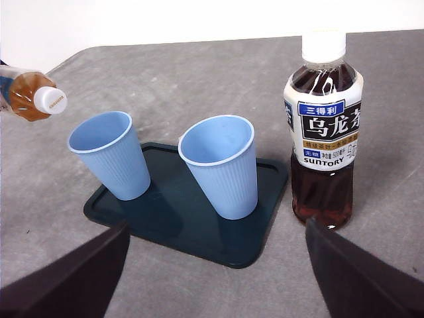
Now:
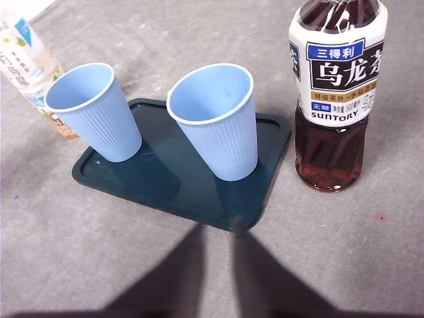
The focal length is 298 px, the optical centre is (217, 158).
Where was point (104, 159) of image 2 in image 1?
[114, 197]
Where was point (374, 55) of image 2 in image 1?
[354, 113]
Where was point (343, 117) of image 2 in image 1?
[331, 163]
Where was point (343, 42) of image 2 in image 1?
[327, 102]
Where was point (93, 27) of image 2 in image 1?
[109, 79]
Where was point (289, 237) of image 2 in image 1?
[287, 273]
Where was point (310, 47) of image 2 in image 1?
[301, 105]
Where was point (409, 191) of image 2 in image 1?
[396, 232]
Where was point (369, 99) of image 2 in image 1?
[352, 148]
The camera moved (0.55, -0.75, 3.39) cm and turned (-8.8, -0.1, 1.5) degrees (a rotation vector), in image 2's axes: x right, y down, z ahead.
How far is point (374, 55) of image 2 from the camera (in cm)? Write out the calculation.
In image 1: (354, 113)
Lens distortion: small
Without the rotation = (354, 113) rotated by (8.8, 0.1, -1.5) degrees = (358, 61)
Shift in x = 358 − 374 = -16 px
Pixels from centre = 358 − 217 = 141 px
Depth = (focal length × move right − pixels from centre × move ahead) / shift = (298 × 0.55 − 141 × 3.39) / (-16) = (163.9 − 477.99) / (-16) = -314.09 / (-16) = 19.6 cm
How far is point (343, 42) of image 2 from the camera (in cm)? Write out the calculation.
In image 1: (327, 102)
Lens distortion: small
Without the rotation = (327, 102) rotated by (8.8, 0.1, -1.5) degrees = (330, 50)
Shift in x = 330 − 343 = -13 px
Pixels from centre = 330 − 217 = 113 px
Depth = (focal length × move right − pixels from centre × move ahead) / shift = (298 × 0.55 − 113 × 3.39) / (-13) = (163.9 − 383.07) / (-13) = -219.17 / (-13) = 16.9 cm
